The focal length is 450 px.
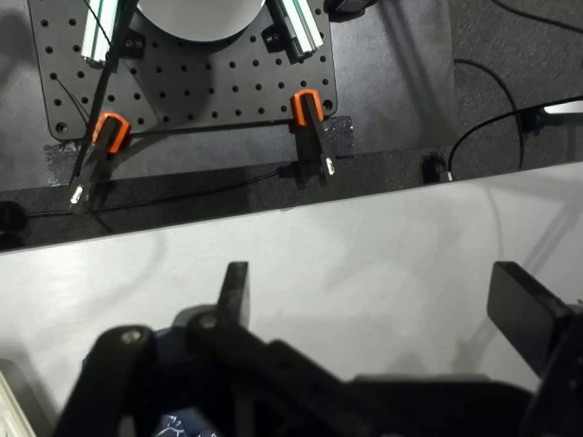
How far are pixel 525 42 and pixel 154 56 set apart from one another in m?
1.420

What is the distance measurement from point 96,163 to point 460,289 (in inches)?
19.78

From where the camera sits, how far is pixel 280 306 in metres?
0.580

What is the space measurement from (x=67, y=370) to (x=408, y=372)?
0.448 meters

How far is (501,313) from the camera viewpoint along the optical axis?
0.499 feet

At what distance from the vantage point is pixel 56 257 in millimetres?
512

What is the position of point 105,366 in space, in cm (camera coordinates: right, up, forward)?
(-4.1, -3.3, 9.7)

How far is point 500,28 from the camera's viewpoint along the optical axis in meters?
1.446

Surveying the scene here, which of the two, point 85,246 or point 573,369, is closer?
point 573,369

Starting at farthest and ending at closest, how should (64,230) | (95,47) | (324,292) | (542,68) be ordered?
(542,68), (64,230), (324,292), (95,47)

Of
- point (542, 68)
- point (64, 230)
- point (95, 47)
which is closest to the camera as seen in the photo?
point (95, 47)

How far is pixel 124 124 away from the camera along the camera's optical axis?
0.444 meters

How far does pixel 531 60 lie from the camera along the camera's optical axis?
1485 mm

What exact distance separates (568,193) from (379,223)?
296mm

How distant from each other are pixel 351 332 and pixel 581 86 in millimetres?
1434

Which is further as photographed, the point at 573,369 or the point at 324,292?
the point at 324,292

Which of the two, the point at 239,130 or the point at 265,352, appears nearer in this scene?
the point at 265,352

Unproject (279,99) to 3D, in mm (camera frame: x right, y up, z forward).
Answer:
(-14, 131, 490)

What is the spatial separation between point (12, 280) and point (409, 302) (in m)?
0.499

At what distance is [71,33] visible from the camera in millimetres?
440

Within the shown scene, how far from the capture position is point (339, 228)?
1.925 ft

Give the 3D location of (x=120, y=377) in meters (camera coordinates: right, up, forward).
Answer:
(-0.036, -0.034, 0.093)

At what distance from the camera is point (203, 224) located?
548 mm
